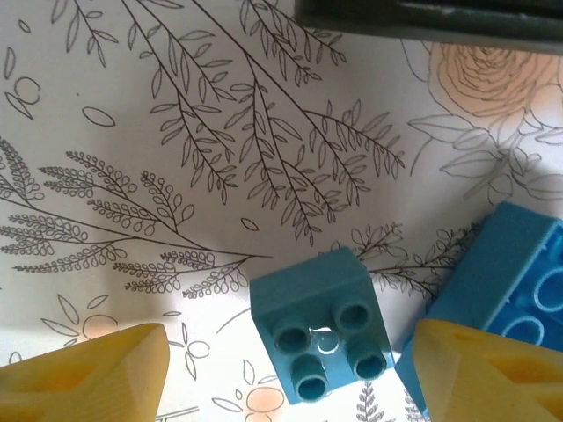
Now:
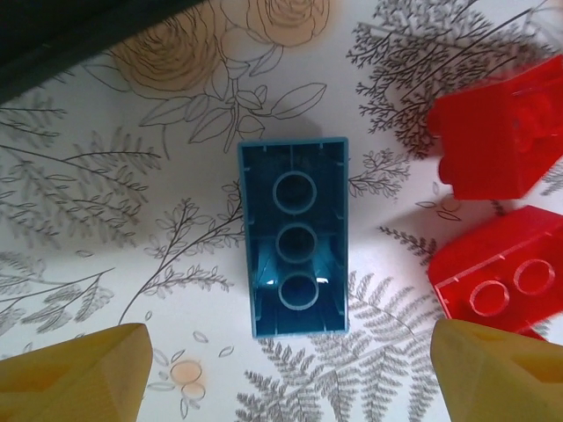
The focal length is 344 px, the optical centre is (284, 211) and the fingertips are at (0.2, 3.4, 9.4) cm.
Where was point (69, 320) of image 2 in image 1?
[174, 290]
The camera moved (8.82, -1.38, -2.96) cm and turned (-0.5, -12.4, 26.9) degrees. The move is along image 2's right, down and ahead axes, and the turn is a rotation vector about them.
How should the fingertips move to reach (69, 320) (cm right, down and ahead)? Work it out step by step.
Same point in image 1: (174, 290)
Lens distortion: small
With the camera's turn undone = (174, 290) rotated by (0.5, 12.4, -26.9) degrees = (294, 307)
Shift in x = 294 - 69 = 225 px
Pixels from centre = 294 - 284 = 10 px
Depth = (focal length * move right - pixels from centre * move ahead) / shift = (344 * 8.82 - 10 * (-2.96)) / 225 = (3034.08 - (-29.6)) / 225 = 3063.68 / 225 = 13.6 cm
Right of the camera = (x - centre x) * depth / focal length = (69 - 284) * 13.6 / 344 = -8.5 cm
Down from the camera = (y - centre y) * depth / focal length = (320 - 211) * 13.6 / 344 = 4.3 cm
From the fingertips = (right, down, depth) - fingertips = (-8.5, 4.3, 13.6) - (0.2, 3.4, 9.4) = (-8.7, 0.9, 4.2) cm
If I closed now, would that point be between the fingertips? no
